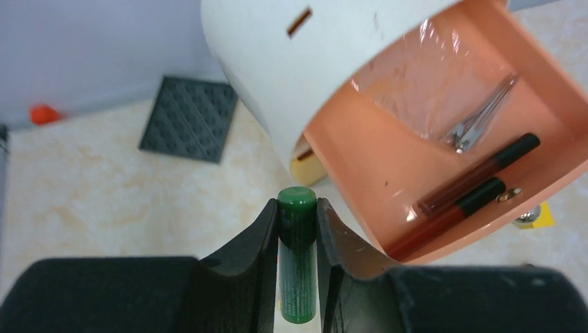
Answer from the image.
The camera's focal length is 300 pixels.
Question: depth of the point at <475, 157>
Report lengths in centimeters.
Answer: Maybe 23.1 centimeters.

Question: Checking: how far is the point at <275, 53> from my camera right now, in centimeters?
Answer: Approximately 21.5 centimeters.

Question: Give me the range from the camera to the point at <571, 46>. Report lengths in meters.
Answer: It's 0.436 meters away.

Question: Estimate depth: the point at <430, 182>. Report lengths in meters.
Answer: Estimated at 0.231 meters.

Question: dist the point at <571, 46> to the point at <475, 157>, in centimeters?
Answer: Roughly 37.4 centimeters in a straight line.

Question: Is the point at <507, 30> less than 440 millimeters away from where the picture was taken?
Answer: yes

